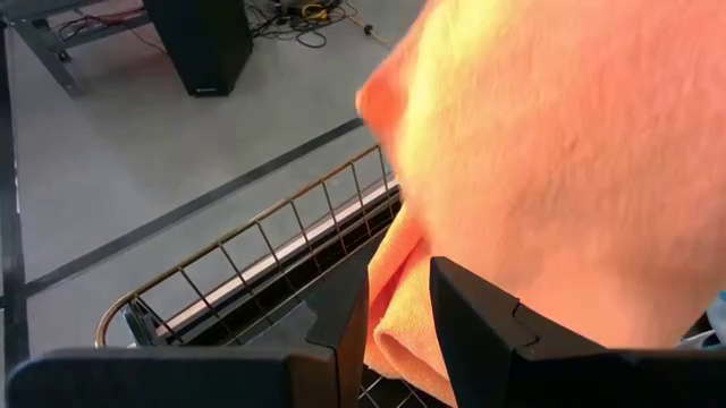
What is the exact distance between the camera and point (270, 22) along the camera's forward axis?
260.5 centimetres

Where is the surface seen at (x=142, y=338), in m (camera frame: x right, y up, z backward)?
(-0.181, -0.106, -0.294)

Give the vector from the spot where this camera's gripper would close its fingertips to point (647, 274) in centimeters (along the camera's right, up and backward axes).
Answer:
(10.7, -0.9, -4.1)

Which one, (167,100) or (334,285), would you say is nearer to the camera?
(334,285)

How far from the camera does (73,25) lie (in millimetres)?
2247

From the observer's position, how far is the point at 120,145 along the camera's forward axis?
1864mm

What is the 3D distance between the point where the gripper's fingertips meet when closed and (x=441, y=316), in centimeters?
2.1

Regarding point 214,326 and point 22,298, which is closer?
point 214,326

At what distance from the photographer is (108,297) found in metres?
1.301

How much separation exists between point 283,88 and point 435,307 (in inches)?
86.10

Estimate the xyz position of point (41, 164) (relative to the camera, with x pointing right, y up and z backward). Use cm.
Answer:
(-161.2, 21.3, -180.4)

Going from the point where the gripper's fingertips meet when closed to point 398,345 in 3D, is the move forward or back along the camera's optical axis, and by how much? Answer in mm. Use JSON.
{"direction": "forward", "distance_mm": 140}

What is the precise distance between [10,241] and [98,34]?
1.398 m

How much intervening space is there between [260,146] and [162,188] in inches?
18.71

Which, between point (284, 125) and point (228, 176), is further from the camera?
point (284, 125)

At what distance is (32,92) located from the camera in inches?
88.69

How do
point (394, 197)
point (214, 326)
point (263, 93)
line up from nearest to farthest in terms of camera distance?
point (214, 326)
point (394, 197)
point (263, 93)

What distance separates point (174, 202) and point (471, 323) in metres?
1.739

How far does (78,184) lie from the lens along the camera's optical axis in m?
1.702

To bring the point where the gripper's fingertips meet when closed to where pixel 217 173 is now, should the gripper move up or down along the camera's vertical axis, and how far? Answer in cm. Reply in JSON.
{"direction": "up", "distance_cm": 17.4}

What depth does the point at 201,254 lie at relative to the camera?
245 millimetres

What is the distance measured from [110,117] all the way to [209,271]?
4.341 feet

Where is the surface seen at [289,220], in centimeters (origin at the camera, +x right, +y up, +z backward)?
(-30.8, -5.1, -148.4)

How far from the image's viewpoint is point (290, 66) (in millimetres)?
2262

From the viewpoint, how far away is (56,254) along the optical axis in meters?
1.444

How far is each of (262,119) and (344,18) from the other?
1225 millimetres

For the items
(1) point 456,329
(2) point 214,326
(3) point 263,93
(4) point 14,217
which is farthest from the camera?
(3) point 263,93
